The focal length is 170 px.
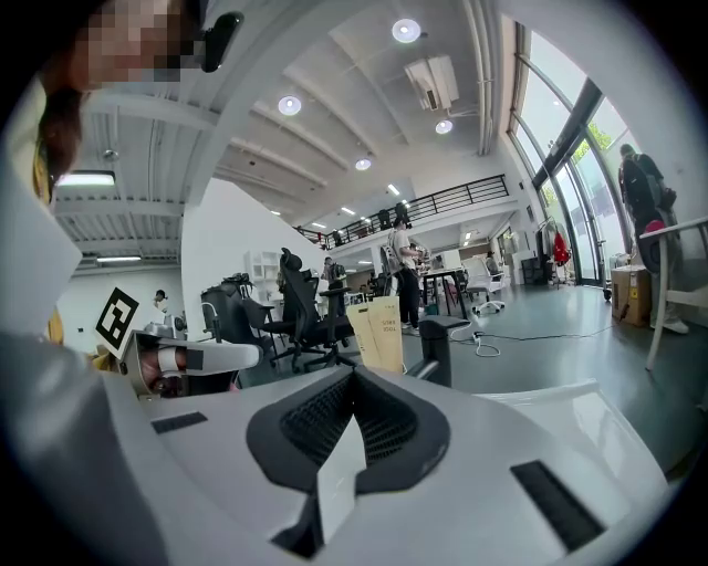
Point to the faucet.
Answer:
(439, 346)

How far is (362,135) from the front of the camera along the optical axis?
4566 mm

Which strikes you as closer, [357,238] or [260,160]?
[260,160]

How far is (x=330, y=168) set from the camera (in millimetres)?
6148

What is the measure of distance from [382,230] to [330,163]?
3.496m

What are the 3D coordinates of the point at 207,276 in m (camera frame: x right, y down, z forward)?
(-2.309, -0.110, 2.101)

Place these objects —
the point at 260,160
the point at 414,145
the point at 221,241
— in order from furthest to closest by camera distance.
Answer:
the point at 414,145 → the point at 260,160 → the point at 221,241

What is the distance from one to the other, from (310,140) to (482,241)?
8.197m

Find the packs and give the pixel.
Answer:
(382, 329)

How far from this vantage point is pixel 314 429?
7.6 centimetres

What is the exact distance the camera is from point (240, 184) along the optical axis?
5.078 meters

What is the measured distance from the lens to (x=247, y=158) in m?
4.291

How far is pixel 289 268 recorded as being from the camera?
4.495 ft

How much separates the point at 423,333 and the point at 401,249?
1984 mm

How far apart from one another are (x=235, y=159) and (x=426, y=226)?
23.067 ft

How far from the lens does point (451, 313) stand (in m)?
2.592

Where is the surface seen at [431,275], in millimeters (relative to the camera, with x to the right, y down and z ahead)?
(1043, -112, 2178)

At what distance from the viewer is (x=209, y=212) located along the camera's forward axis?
221.8 centimetres

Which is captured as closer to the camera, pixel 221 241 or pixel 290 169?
pixel 221 241
